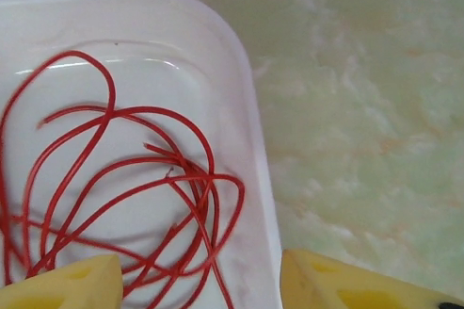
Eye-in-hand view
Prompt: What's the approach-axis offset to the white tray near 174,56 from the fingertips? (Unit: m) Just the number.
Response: 0.150

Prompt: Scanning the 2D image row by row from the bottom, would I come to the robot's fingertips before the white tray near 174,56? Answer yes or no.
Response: Yes.

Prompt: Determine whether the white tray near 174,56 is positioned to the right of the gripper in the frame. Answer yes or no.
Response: No.

